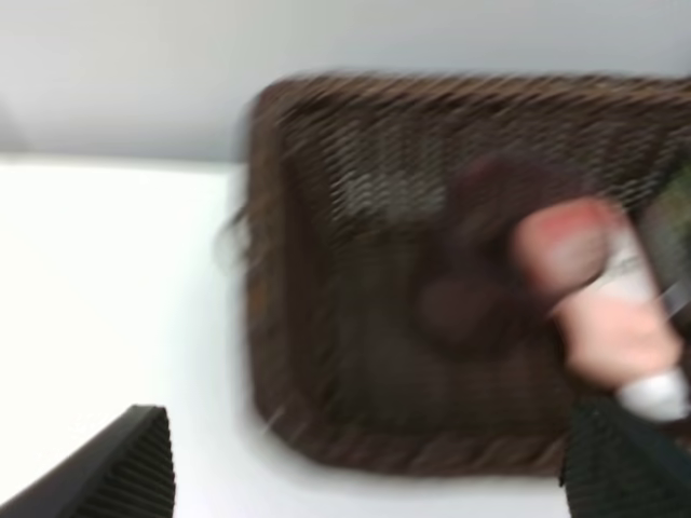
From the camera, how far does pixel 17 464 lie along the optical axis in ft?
0.986

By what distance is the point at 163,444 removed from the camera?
11.7 cm

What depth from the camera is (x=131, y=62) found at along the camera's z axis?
38.8 centimetres

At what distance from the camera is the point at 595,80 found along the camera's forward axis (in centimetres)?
31.8

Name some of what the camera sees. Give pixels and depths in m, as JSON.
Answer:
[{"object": "cup", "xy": [486, 247], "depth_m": 0.370}, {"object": "tube", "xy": [605, 302], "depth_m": 0.328}]

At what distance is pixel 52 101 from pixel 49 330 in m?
0.166

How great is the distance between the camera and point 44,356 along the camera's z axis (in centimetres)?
32.4

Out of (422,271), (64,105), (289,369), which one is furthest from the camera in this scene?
(64,105)

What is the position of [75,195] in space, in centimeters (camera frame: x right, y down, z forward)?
(-15.4, -3.8, 36.7)

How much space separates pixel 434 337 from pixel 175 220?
0.156 m

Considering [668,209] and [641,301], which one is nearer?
[641,301]

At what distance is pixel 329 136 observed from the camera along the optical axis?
319 millimetres

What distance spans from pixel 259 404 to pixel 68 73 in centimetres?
27.3

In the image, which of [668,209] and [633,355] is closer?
[633,355]

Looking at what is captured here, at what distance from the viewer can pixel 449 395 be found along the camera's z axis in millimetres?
333

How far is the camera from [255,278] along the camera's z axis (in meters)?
0.264

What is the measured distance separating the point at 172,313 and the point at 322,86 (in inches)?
5.45

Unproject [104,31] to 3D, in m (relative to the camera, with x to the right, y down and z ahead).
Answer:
(-0.138, -0.130, 0.369)
